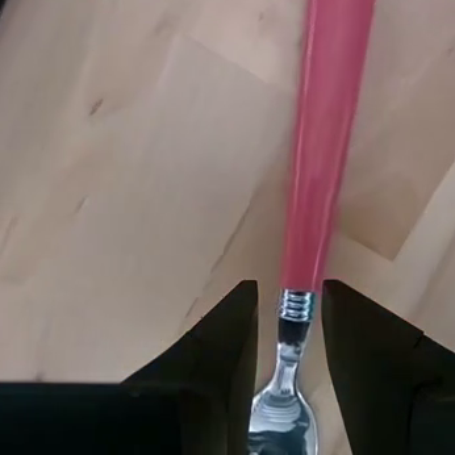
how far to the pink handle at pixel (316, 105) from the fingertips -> 56mm.
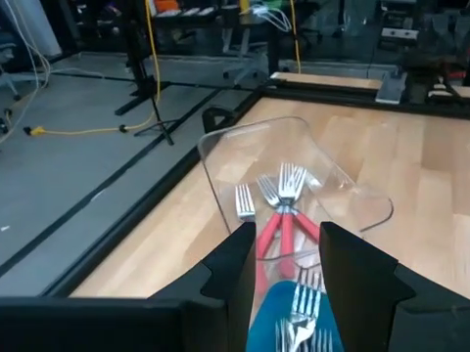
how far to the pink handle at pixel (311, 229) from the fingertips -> 333mm.
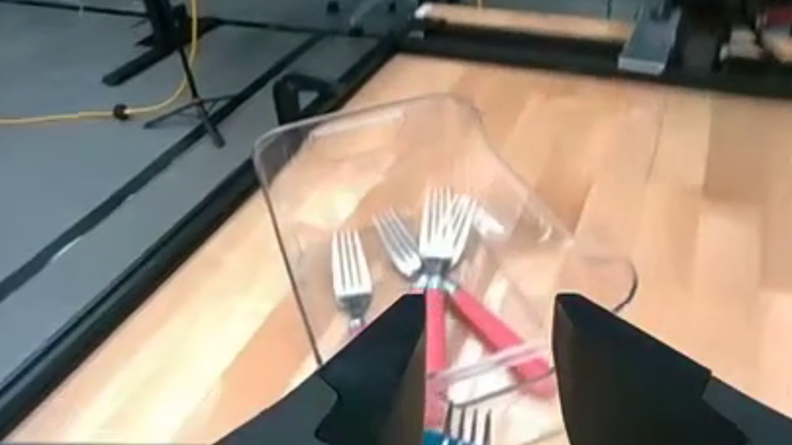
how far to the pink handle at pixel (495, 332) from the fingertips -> 324mm.
